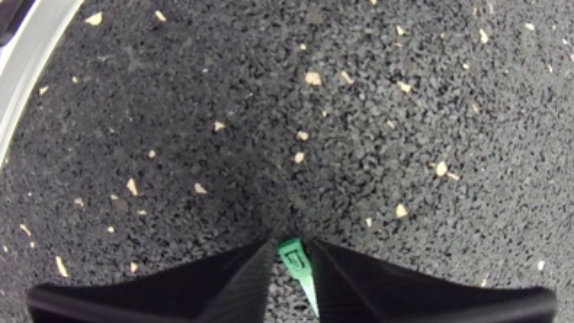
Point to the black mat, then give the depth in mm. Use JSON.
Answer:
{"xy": [324, 74], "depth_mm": 111}

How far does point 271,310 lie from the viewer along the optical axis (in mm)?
116

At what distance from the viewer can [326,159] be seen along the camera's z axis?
0.370 ft

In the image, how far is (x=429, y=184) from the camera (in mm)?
113

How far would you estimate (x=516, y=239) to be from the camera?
11.4cm

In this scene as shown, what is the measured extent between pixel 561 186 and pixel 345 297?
127mm

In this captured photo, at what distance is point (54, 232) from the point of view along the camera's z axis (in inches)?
4.52

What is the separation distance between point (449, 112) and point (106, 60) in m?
0.132

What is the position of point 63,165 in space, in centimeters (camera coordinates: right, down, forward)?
(-9.2, 0.2, 11.3)

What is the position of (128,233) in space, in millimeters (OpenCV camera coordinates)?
(-61, 28, 115)

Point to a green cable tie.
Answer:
(298, 277)

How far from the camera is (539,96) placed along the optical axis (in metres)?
0.111

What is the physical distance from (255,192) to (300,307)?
0.047 m

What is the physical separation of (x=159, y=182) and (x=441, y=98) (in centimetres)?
10.8

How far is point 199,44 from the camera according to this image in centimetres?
11.0

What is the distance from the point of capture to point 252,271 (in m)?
0.078
